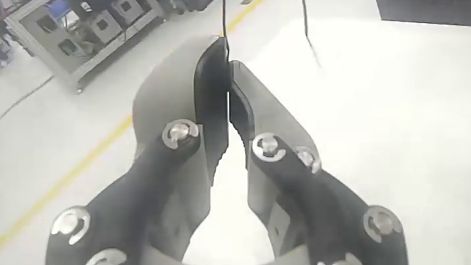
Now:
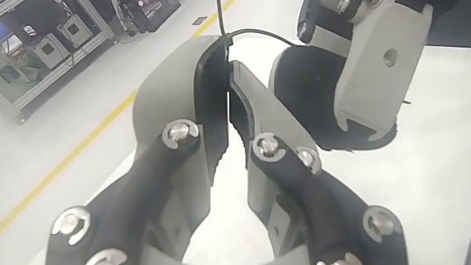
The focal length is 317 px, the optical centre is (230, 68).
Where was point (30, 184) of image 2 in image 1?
[85, 150]
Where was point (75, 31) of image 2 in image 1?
[127, 8]
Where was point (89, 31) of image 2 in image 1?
[140, 8]
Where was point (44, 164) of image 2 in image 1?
[98, 132]
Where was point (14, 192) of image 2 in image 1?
[71, 157]
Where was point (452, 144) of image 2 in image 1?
out of view
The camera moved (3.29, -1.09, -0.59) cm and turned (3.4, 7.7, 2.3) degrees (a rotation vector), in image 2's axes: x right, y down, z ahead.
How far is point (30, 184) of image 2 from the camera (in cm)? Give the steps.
Same point in image 1: (85, 150)
Lens distortion: too large to triangulate
Depth by eye: about 210.2 cm
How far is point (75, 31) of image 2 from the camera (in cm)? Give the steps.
Same point in image 1: (127, 8)
Lens distortion: small
With the camera's turn undone = (127, 8) rotated by (-3.4, -7.7, -2.3) degrees = (77, 30)
Disparity in x = 77 - 75 = 2 px, too small to triangulate
Depth by eye: about 318.0 cm
